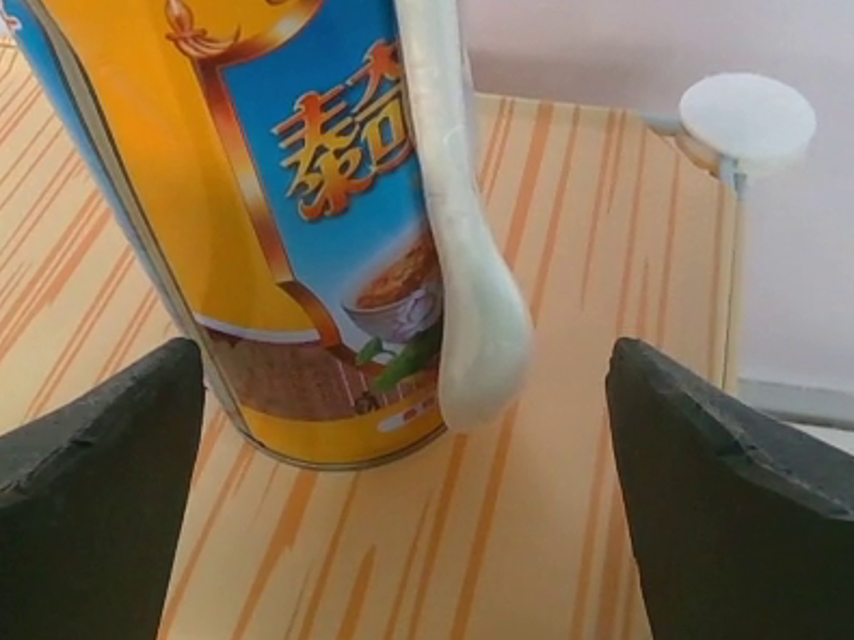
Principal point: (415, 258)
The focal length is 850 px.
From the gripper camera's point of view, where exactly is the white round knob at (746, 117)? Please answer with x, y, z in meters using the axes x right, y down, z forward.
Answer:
0.091, -0.039, 0.231
